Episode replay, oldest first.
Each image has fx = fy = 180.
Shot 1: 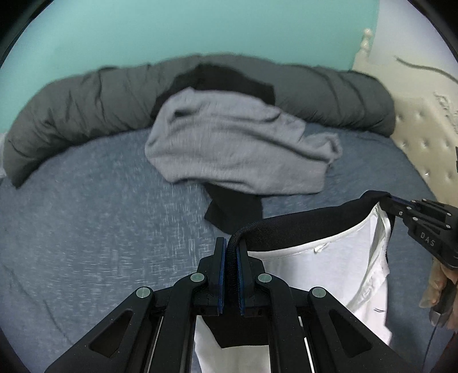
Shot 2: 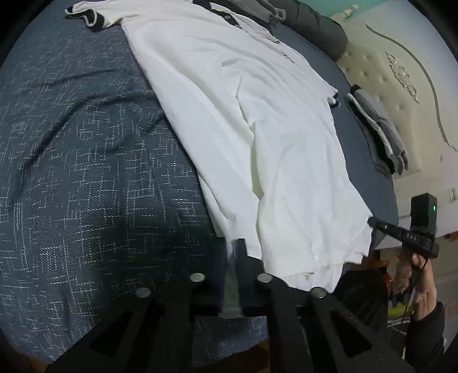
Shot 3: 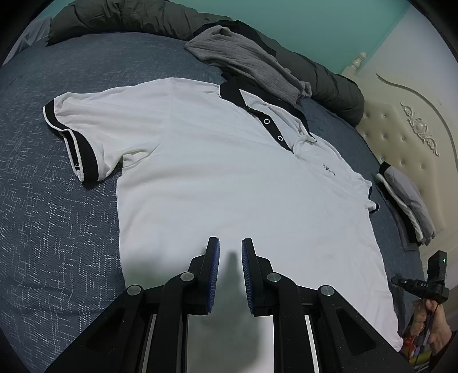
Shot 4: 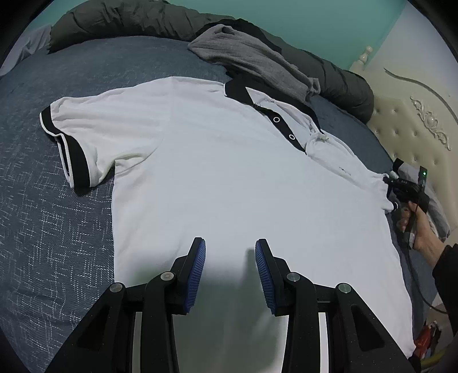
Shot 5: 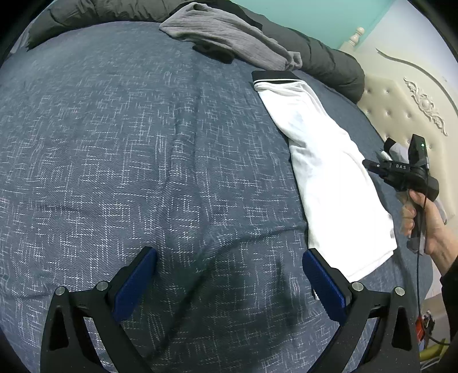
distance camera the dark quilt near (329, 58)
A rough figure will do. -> 574 mm
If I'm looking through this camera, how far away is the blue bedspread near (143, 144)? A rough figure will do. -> 147 mm
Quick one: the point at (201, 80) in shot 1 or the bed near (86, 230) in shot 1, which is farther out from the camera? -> the point at (201, 80) in shot 1
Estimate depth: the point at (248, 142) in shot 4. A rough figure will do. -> 221 mm
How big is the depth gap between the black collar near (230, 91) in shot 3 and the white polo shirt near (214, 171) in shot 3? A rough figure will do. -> 123 mm
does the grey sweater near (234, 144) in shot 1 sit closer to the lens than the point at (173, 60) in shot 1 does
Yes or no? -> yes
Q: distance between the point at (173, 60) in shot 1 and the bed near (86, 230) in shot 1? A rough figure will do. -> 594 mm
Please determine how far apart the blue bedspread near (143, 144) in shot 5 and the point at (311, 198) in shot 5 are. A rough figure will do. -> 185 mm
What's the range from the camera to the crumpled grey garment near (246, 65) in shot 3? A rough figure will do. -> 427 mm
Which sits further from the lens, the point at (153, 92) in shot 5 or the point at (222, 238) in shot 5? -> the point at (153, 92) in shot 5
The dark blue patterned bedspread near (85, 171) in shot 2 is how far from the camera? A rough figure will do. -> 97 mm
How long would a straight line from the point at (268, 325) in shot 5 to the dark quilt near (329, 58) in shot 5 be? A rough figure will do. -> 1016 mm
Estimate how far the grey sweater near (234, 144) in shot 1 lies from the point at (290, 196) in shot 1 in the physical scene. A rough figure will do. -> 162 mm
